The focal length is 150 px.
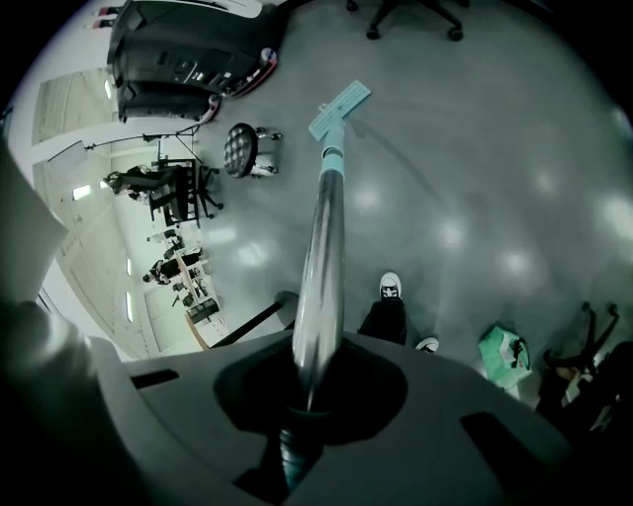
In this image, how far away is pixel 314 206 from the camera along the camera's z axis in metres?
0.802

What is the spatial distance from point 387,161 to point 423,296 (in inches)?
25.59

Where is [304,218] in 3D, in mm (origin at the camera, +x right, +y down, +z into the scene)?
(-68, -215, 873)

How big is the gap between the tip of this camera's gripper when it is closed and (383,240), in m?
0.652

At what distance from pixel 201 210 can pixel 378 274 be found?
2.431m

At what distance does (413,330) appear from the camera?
692 mm

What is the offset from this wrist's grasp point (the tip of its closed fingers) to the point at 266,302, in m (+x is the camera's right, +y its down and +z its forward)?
(-0.512, 0.458, 1.393)

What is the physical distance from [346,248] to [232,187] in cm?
116.9

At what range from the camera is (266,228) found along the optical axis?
1096mm

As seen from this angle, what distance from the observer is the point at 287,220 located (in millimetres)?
950

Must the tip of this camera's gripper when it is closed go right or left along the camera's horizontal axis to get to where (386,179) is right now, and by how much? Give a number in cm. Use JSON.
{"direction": "right", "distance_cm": 31.0}

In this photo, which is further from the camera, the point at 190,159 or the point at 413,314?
the point at 190,159

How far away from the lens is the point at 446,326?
1.910ft

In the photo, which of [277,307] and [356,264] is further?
[277,307]

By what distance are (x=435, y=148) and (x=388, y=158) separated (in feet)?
0.650

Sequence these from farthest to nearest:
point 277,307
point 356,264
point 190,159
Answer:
point 190,159, point 277,307, point 356,264

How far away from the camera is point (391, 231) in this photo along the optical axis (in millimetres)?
627

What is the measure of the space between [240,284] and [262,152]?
1.502 m

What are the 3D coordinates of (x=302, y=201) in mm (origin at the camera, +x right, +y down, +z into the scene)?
(-77, -314, 836)

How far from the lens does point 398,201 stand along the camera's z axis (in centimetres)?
56.9

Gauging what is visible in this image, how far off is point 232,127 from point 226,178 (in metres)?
0.661

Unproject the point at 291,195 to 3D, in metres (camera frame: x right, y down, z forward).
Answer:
(-0.147, -0.364, 0.863)

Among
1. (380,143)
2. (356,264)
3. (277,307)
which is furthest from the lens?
(277,307)

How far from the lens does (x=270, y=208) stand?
3.287 feet

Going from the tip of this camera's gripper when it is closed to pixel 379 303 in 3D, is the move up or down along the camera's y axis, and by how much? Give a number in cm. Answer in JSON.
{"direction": "down", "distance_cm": 19.7}

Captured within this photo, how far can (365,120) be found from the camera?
19.91 inches

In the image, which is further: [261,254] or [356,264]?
[261,254]
